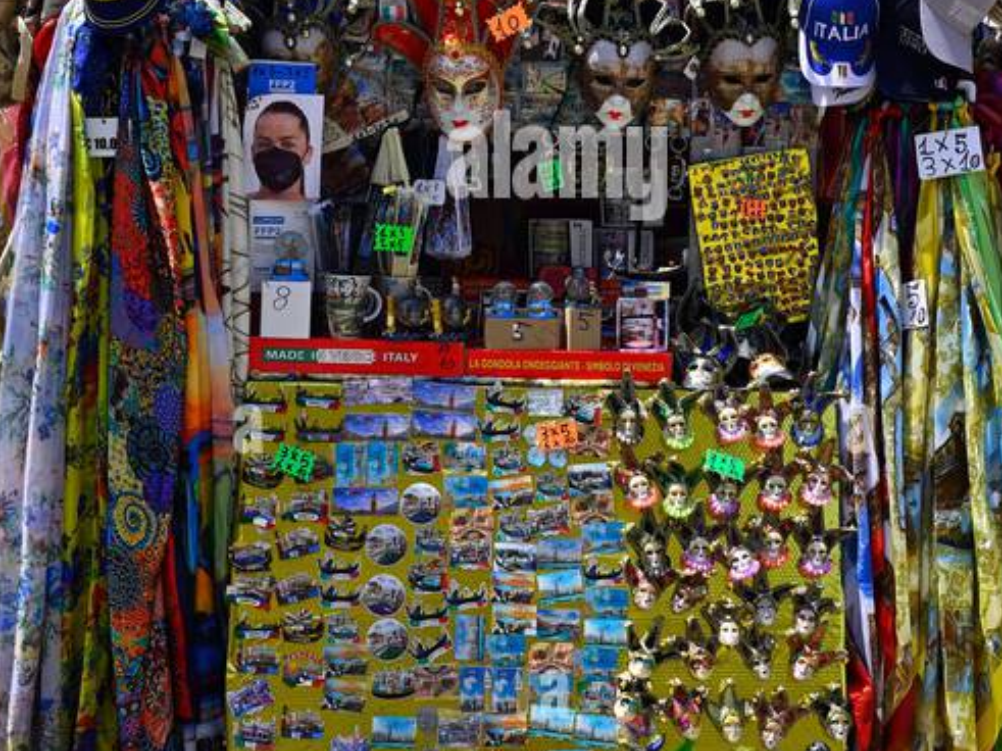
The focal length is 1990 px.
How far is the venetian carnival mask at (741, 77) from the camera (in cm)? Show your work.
Edge pixels: (743, 35), (743, 131)
Real size: about 18.6 cm
Size in the image = 131 - 35 = 96 px
Depth = focal length * real size / size in the image = 1990 * 18.6 / 96 = 385.6 cm
